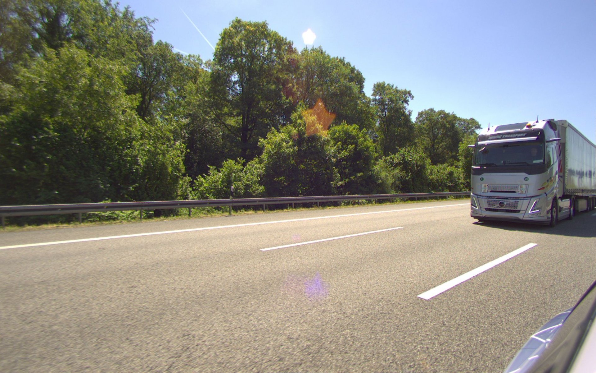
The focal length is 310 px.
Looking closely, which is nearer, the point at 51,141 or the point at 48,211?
the point at 48,211

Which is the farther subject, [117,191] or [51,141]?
[117,191]

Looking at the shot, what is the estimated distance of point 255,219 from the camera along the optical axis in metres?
12.1

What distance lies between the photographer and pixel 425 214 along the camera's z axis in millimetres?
14544

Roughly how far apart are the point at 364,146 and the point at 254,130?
51.4 feet

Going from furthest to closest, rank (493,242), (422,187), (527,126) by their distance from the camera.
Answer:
(422,187) > (527,126) > (493,242)

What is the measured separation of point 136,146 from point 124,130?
3.11 ft

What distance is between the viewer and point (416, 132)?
68.1 meters

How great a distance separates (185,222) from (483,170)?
11.4m

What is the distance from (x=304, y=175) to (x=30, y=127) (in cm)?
1620

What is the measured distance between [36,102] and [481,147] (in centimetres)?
1905

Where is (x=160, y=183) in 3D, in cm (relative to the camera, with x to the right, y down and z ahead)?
(-684, 4, 1585)

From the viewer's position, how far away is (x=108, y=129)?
48.7 ft

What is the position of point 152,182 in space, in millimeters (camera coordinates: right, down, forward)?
(-7204, -14, 15660)

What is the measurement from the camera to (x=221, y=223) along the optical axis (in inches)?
428

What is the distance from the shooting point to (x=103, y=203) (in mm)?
11135

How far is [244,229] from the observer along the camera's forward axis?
976cm

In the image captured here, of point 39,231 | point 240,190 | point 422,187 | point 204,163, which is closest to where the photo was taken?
point 39,231

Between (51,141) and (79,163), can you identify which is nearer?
(51,141)

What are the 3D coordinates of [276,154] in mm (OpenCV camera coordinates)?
(-1267, -1955, 22230)

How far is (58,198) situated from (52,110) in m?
3.95

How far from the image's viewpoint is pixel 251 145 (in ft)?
111

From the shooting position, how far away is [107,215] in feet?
43.3
